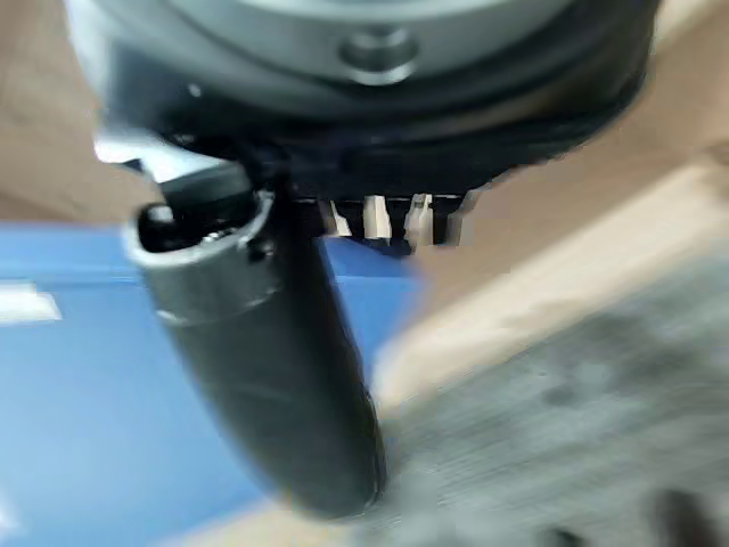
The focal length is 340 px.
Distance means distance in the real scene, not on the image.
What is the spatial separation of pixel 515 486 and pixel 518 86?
0.638 m

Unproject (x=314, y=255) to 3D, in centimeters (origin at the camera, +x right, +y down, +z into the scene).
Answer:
(-1.1, -0.6, 7.3)

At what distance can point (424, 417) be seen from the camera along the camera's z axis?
2.226 feet

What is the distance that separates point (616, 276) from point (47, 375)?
15.61 inches

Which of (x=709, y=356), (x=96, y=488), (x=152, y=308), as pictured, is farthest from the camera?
(x=709, y=356)

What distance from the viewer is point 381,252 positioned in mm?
145

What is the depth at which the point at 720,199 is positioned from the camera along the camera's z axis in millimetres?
261

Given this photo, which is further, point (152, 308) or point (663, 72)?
point (663, 72)

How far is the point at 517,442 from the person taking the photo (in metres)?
0.556

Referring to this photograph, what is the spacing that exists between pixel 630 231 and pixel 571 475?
39.7 cm

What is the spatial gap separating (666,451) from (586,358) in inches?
5.71

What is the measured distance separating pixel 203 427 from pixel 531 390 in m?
0.544

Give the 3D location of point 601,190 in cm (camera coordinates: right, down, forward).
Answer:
(16.7, -6.7, 24.1)

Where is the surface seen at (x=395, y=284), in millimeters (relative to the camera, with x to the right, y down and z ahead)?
(14, -1, 149)

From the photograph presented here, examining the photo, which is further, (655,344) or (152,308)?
(655,344)

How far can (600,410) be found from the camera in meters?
0.496

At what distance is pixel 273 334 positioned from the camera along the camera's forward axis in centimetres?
6.9

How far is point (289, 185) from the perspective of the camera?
6.2 cm

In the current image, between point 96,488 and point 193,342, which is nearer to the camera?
point 193,342

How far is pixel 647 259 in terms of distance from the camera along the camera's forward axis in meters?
0.300

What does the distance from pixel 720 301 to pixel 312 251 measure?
1.990 ft

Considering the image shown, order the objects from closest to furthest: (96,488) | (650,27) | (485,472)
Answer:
1. (650,27)
2. (96,488)
3. (485,472)

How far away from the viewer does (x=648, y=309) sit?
0.487 meters
